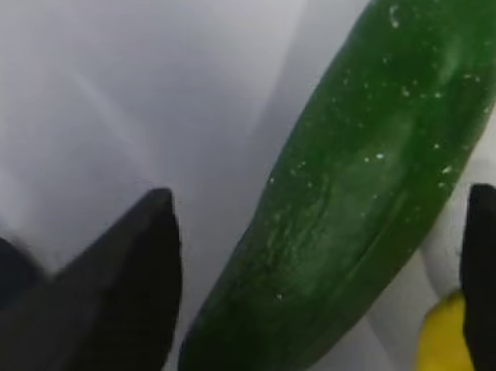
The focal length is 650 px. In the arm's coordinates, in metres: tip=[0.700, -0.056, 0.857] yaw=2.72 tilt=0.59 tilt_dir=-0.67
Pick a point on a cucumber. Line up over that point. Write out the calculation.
Cucumber: pixel (358, 186)
Going straight down, the gripper lands at: (382, 178)
Gap right in the image ~ -0.005 m
Gap up in the image ~ -0.002 m
Image right, in the arm's axes = (cos(yaw), sin(yaw)) = (cos(2.72), sin(2.72)) = (-0.912, 0.409)
Image up, in the arm's axes = (-sin(yaw), cos(yaw)) = (-0.409, -0.912)
Move = gap right * image right + gap up * image up = -0.005 * (-0.912, 0.409) + (-0.002) * (-0.409, -0.912) = (0.005, 0.000) m
Goal = tip + move = (0.700, -0.056) + (0.005, 0.000) = (0.705, -0.056) m
Length of the move = sqrt(0.005**2 + 0.000**2) = 0.005 m
Already lined up (within 0.02 m)? 0.005 < 0.02, so yes
